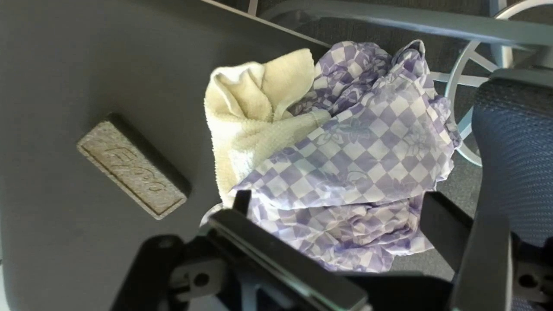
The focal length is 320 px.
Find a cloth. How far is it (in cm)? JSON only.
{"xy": [254, 90], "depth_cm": 32.1}
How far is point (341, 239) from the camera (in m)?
0.29
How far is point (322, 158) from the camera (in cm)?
27.1
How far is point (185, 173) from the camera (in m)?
0.39
